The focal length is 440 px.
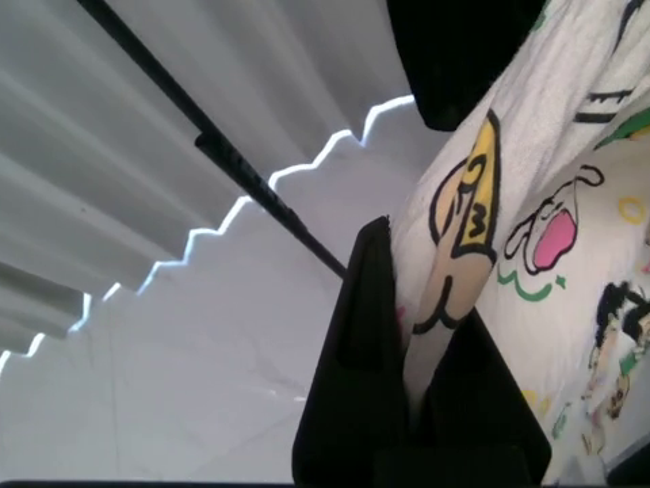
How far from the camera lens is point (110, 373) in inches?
57.90

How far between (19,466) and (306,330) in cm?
107.0

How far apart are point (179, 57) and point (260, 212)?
55.0 centimetres

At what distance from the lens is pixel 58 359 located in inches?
62.54

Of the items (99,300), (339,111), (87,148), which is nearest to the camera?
(87,148)

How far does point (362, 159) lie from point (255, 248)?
45.3 cm

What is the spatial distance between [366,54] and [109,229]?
36.28 inches

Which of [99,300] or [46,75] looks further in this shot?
[99,300]

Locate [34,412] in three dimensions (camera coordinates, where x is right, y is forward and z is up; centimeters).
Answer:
(-97.7, 153.2, -57.0)

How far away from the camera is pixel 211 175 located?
137.9 centimetres

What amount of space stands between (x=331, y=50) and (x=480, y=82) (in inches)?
23.13

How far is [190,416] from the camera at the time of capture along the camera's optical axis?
128.5cm

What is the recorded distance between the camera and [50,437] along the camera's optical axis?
4.792 ft

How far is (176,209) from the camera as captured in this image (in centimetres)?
142.4

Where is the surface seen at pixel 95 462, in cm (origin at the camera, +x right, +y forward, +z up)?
(-68.7, 135.1, -65.9)

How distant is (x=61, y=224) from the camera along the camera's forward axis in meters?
1.293

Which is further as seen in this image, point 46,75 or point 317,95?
point 317,95

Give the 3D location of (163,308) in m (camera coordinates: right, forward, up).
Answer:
(-0.532, 1.493, -0.215)

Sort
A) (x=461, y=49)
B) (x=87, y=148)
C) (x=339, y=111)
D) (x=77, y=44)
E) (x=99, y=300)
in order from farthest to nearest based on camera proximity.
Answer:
(x=99, y=300)
(x=339, y=111)
(x=87, y=148)
(x=77, y=44)
(x=461, y=49)

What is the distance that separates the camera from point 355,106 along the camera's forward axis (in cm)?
137.4

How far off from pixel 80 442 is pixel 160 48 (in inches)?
47.08

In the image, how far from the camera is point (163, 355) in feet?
4.639

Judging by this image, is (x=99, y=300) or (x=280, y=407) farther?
(x=99, y=300)
